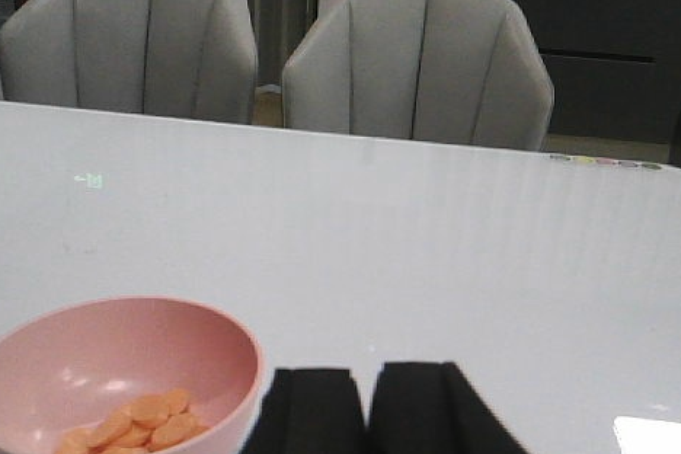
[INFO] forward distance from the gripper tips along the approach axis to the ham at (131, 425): 8.2 inches
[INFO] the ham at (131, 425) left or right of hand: left
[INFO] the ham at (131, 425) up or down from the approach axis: down
